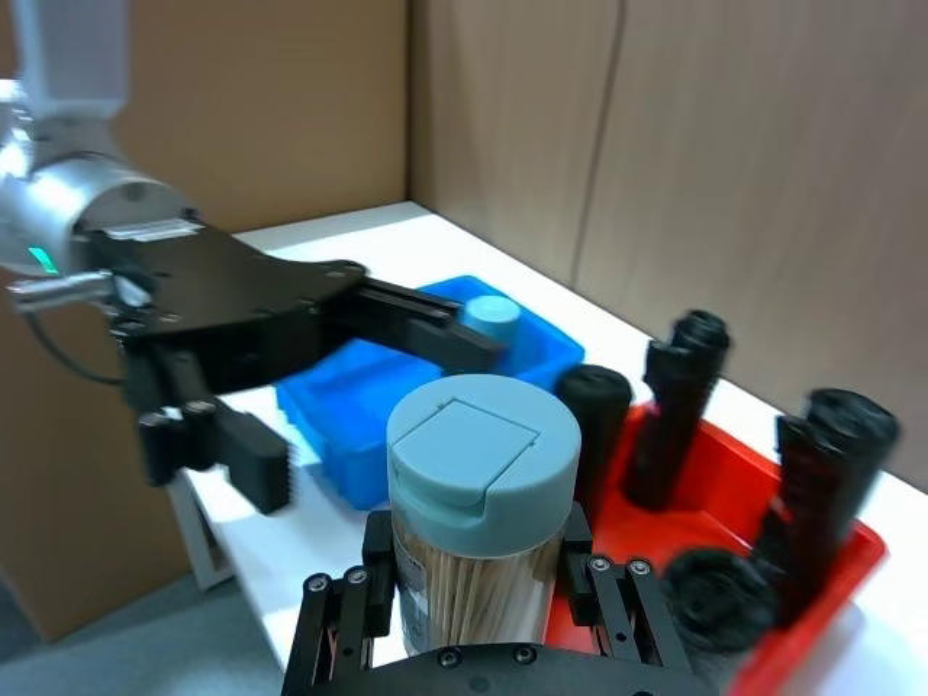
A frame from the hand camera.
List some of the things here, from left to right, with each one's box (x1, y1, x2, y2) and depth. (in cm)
1. blue plastic tray: [276, 277, 584, 509], 52.2 cm
2. light blue cap: [387, 374, 580, 558], 10.6 cm
3. light blue cap: [458, 296, 521, 345], 51.0 cm
4. red plastic tray: [545, 406, 886, 696], 43.0 cm
5. black bottle: [554, 365, 634, 519], 29.7 cm
6. black round lid: [554, 364, 634, 413], 30.1 cm
7. black bottle: [624, 310, 731, 510], 37.6 cm
8. black round lid: [663, 548, 776, 654], 20.4 cm
9. black round lid: [671, 310, 731, 351], 37.4 cm
10. black bottle: [751, 389, 900, 625], 29.7 cm
11. black round lid: [805, 389, 900, 455], 29.8 cm

